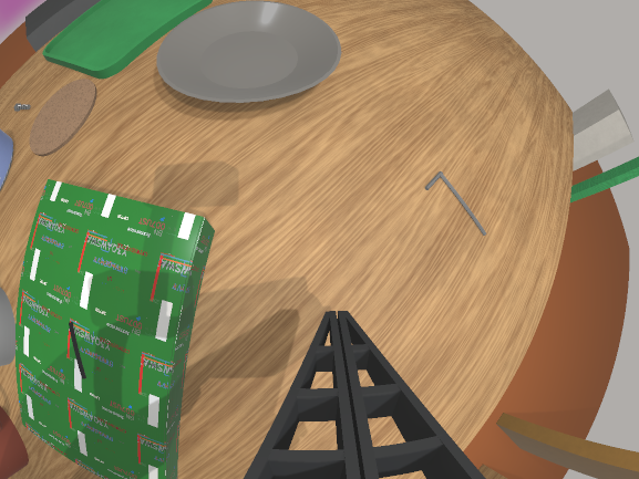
estimated depth of the tray at <124, 27> - 16.4 centimeters
the book at <119, 329> camera depth - 10.1 centimeters
closer: the plate at <248, 52> or point <209, 252> - point <209, 252>
